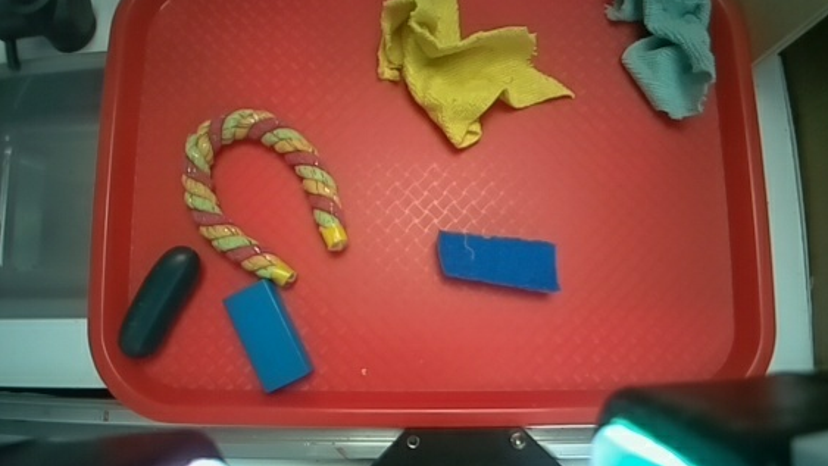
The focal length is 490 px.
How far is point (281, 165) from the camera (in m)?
0.29
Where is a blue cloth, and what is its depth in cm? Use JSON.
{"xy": [666, 31], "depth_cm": 28.6}
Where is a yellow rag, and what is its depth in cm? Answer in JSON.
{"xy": [461, 56], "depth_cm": 28.6}
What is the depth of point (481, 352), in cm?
29.1
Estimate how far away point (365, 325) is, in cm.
28.9
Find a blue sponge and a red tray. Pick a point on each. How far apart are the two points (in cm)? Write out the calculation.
Blue sponge: at (499, 262), depth ≈ 28.0 cm
Red tray: at (416, 371), depth ≈ 28.8 cm
Difference across the image ≈ 8.0 cm
Depth difference = 28.8 − 28.0 = 0.8 cm
Distance = √(difference across the image² + depth difference²) = √(8.0² + 0.8²) = 8.0 cm
